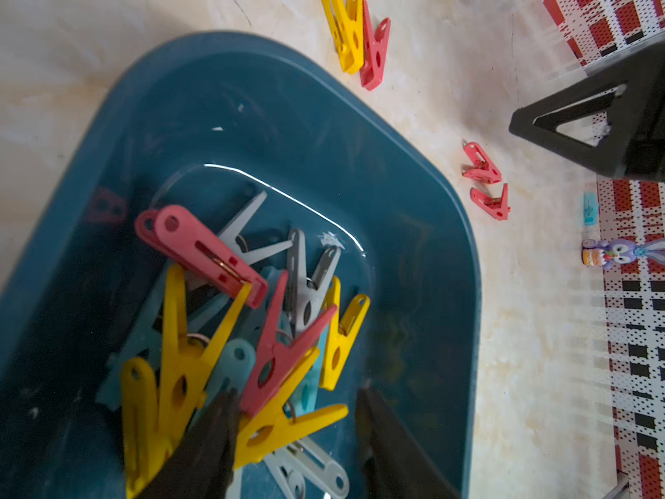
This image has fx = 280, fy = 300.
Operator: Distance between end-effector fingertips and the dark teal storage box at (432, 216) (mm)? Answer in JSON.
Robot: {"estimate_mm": 104}
